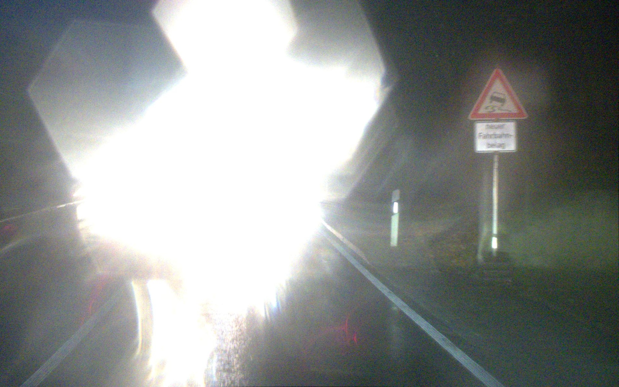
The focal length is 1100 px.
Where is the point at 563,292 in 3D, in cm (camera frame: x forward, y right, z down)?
(1433, 332, 132)

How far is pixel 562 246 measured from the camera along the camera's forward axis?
16.6m

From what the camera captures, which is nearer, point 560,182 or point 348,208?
point 560,182

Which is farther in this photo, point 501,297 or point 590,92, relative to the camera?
point 590,92

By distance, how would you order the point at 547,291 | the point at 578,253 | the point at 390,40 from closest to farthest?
1. the point at 547,291
2. the point at 578,253
3. the point at 390,40

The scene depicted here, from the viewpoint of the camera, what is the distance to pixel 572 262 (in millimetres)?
16595

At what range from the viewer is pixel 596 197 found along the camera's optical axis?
1650 centimetres

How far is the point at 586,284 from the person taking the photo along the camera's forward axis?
51.2 feet

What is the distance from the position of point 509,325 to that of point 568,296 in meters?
3.00

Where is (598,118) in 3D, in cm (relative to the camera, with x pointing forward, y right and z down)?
(1838, 484, -117)

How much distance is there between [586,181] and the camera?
53.5ft

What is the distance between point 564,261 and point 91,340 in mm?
8554

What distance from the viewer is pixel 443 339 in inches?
418

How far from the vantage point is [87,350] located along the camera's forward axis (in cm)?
991

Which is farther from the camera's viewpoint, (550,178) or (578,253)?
(550,178)

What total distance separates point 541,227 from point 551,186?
195cm

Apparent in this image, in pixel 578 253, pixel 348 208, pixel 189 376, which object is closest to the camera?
pixel 189 376

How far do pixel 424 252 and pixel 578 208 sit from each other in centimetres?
320

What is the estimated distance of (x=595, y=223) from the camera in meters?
16.5

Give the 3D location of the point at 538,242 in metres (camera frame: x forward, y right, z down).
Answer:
(16.84, 3.53, 0.79)

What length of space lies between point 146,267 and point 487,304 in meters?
6.49

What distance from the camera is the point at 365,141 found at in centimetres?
4976

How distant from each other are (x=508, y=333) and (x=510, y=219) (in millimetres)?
6926
